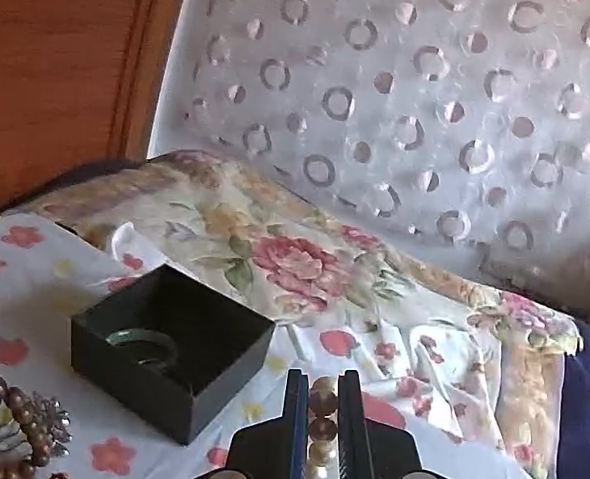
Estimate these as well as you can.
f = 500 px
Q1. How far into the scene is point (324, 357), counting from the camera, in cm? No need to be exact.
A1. 93 cm

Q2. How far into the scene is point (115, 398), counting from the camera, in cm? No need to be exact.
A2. 37 cm

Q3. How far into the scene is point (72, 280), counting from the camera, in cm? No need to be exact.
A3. 50 cm

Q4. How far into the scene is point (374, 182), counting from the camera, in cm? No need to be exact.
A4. 219 cm

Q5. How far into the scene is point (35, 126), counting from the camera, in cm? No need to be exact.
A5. 111 cm

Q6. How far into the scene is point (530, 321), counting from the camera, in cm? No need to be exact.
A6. 125 cm

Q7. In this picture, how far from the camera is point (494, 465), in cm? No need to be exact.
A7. 41 cm

